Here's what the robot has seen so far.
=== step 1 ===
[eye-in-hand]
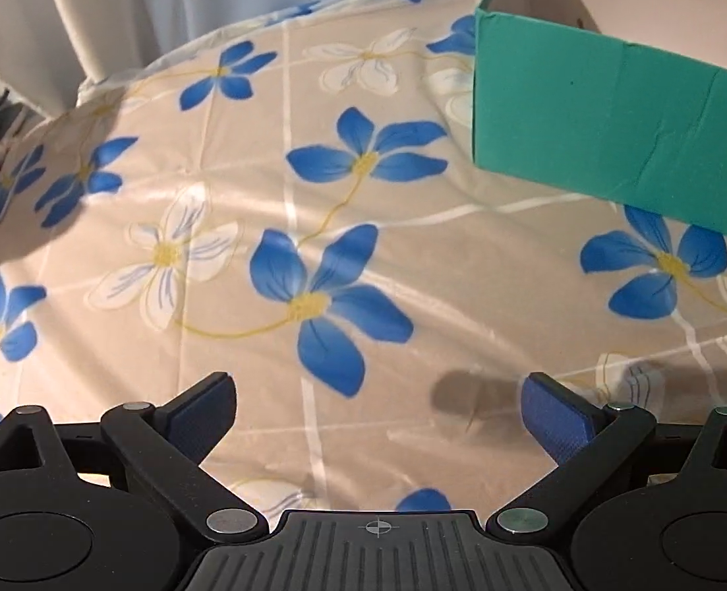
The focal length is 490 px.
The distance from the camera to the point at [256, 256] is 285 mm.
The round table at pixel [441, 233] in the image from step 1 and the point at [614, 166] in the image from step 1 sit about 109 mm from each other.
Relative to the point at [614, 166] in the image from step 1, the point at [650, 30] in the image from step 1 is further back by 82 mm.
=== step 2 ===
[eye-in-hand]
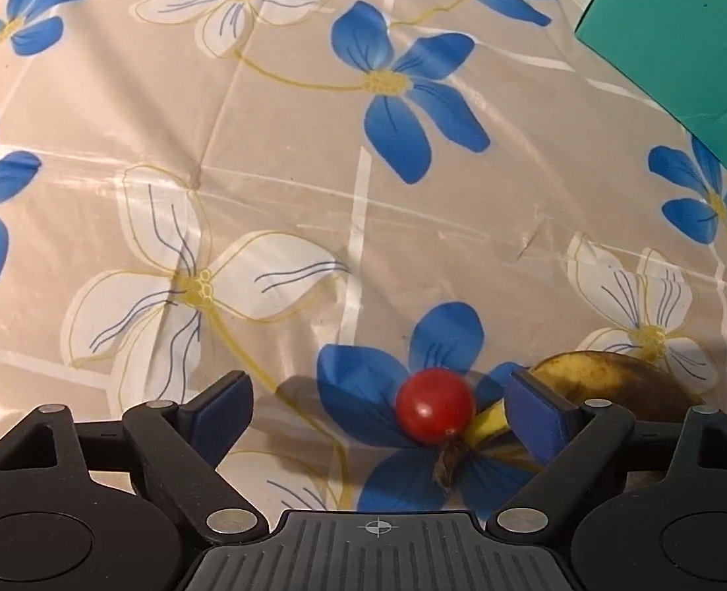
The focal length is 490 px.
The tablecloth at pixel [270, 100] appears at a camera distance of 213 mm.
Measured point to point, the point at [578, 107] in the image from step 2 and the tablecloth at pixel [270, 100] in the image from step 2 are 163 mm apart.
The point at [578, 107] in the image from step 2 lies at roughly 237 mm from the camera.
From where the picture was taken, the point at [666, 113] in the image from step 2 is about 250 mm away.
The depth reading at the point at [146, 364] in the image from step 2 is 171 mm.
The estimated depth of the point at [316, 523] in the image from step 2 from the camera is 63 mm.
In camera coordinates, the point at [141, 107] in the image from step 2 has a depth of 203 mm.
